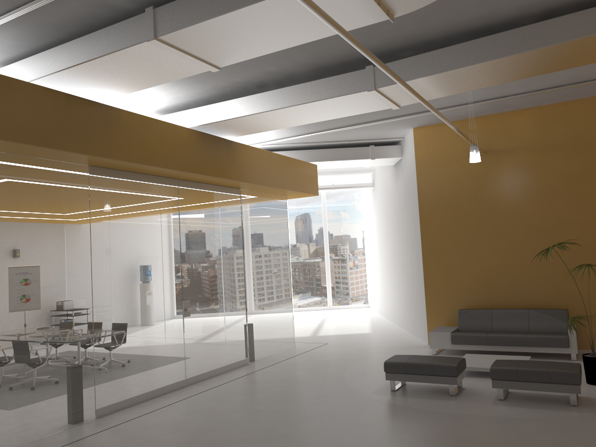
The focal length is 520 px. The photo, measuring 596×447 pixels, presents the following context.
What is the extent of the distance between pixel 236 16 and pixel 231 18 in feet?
0.18

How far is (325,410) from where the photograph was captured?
253 inches

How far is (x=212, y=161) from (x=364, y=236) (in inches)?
441

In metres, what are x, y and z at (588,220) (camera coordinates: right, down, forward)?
(5.19, -0.05, 9.22)

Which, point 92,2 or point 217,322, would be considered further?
point 217,322

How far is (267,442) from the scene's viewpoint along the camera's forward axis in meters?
5.42

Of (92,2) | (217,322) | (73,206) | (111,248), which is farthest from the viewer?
(217,322)

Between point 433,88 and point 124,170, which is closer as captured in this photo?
point 433,88

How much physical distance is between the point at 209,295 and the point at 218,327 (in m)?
0.60

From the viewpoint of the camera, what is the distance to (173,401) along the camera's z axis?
7.26 meters

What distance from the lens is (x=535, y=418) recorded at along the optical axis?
570 centimetres

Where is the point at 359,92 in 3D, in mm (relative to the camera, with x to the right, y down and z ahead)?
(807, -1710, 6723)

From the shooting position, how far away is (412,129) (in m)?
10.9

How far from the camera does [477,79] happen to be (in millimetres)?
6550

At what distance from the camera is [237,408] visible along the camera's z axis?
6.73 m

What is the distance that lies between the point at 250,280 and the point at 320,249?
9.03 metres

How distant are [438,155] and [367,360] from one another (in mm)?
4382

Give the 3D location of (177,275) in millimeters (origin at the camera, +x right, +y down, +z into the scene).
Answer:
(-1904, 821, 8138)

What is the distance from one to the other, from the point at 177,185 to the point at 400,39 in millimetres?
4102

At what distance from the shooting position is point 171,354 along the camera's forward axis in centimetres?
788

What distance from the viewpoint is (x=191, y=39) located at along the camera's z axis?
507cm

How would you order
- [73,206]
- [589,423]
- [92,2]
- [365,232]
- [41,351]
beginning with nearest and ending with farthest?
[92,2], [589,423], [41,351], [73,206], [365,232]
